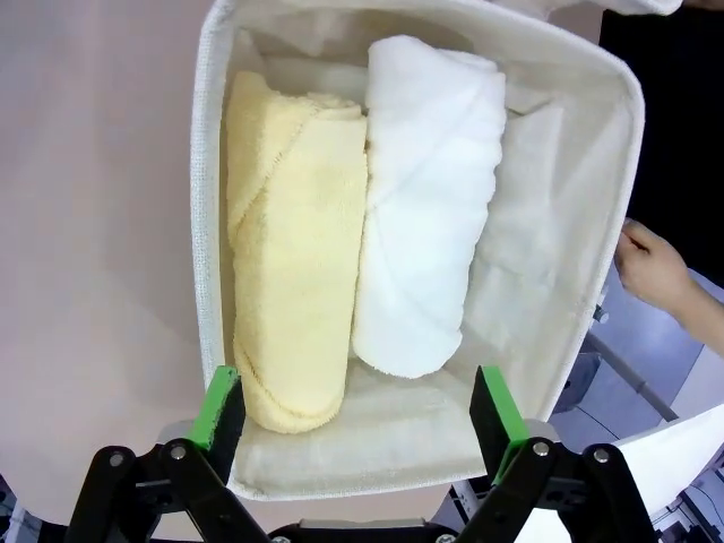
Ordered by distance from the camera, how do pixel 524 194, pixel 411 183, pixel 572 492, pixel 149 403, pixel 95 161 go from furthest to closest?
pixel 149 403 > pixel 524 194 > pixel 95 161 > pixel 411 183 > pixel 572 492

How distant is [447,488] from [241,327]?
1.284 feet

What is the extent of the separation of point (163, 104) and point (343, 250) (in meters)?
0.151

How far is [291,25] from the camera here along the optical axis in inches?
7.59

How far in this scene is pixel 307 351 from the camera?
24.1cm

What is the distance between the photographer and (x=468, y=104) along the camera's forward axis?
0.190 m

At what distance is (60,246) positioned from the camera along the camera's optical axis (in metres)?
0.243

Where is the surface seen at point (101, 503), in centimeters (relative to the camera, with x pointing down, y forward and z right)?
(4.9, 6.7, -5.7)

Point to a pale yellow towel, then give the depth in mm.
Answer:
(290, 293), 223 mm

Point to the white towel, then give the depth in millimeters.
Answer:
(425,203), 213 millimeters

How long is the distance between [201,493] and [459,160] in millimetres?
188

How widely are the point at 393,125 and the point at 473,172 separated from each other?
5.1 centimetres

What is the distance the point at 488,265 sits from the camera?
0.312 meters

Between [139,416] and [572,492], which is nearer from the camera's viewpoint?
[572,492]

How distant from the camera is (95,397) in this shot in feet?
0.990

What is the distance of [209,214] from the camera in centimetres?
15.5

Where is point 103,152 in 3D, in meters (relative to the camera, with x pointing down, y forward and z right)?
(-0.085, 0.227, -0.172)

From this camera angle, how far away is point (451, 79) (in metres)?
0.183
